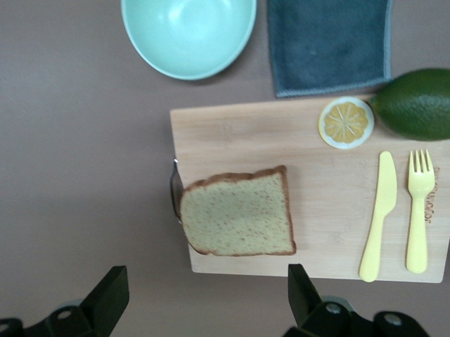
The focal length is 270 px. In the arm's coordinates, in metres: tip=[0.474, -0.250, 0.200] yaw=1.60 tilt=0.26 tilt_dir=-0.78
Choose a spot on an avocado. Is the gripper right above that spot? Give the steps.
Avocado: at (414, 113)
Spot straight below the gripper: (244, 175)
Error right in the picture ≈ 0.156 m
Error up in the picture ≈ 0.081 m
Picture right, in the arm's axes = (cos(yaw), sin(yaw)) = (cos(1.60), sin(1.60)) = (-0.029, 1.000)
Picture up, in the arm's axes = (-sin(yaw), cos(yaw)) = (-1.000, -0.029)
Move = error right × picture right + error up × picture up = 0.156 × (-0.029, 1.000) + 0.081 × (-1.000, -0.029) = (-0.086, 0.154) m
New position = tip + move = (0.474, -0.250) + (-0.086, 0.154) = (0.388, -0.096) m
Distance to move = √((-0.086)² + 0.154²) = 0.176 m
Lined up (within 0.02 m)? 0.176 ≥ 0.02, so no
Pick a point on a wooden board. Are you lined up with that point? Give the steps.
Wooden board: at (245, 134)
Spot straight below the gripper: (244, 175)
Error right in the picture ≈ 0.000 m
Error up in the picture ≈ 0.050 m
Picture right, in the arm's axes = (cos(yaw), sin(yaw)) = (cos(1.60), sin(1.60)) = (-0.029, 1.000)
Picture up, in the arm's axes = (-sin(yaw), cos(yaw)) = (-1.000, -0.029)
Move = error right × picture right + error up × picture up = 0.000 × (-0.029, 1.000) + 0.050 × (-1.000, -0.029) = (-0.050, -0.001) m
New position = tip + move = (0.474, -0.250) + (-0.050, -0.001) = (0.424, -0.251) m
Distance to move = √((-0.050)² + (-0.001)²) = 0.050 m
Lined up (within 0.02 m)? 0.050 ≥ 0.02, so no
